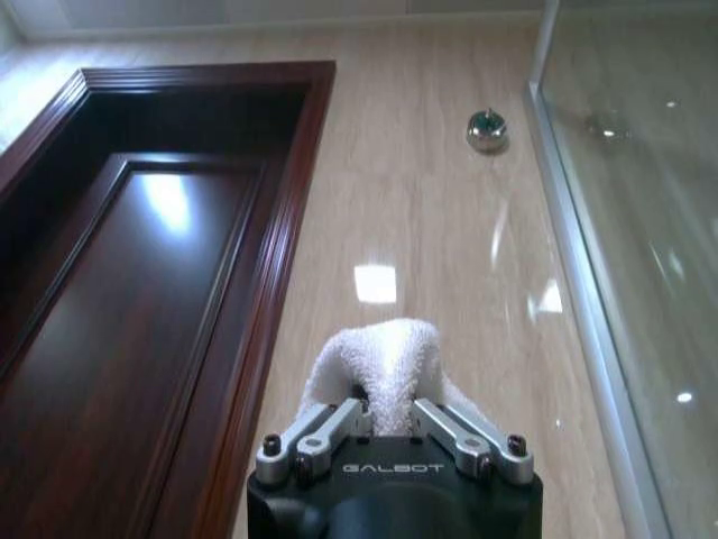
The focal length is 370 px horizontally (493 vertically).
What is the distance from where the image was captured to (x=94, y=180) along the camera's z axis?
1036mm

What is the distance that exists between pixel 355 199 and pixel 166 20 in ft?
3.133

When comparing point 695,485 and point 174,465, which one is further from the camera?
point 174,465

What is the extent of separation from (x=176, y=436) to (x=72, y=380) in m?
0.266

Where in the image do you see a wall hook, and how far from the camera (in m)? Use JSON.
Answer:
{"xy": [487, 128], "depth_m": 0.833}

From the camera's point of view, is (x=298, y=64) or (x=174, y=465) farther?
(x=298, y=64)

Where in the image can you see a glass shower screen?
(640, 225)

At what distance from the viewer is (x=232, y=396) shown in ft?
1.826

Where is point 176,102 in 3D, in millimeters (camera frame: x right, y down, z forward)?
(-546, -381, 1049)

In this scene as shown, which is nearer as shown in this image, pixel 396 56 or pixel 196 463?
pixel 196 463

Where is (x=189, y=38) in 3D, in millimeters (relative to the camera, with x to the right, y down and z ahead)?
(-588, -601, 1207)

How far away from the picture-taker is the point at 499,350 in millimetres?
585

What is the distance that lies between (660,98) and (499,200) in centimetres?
29.8

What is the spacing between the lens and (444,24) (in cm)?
114.2

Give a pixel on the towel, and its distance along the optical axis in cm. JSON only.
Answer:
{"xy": [383, 359], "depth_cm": 20.3}

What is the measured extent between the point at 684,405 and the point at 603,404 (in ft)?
0.302

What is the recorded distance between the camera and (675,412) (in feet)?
1.501

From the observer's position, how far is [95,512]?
0.599 metres

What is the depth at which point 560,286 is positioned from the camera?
63.2 centimetres

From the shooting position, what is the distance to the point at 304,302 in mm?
654
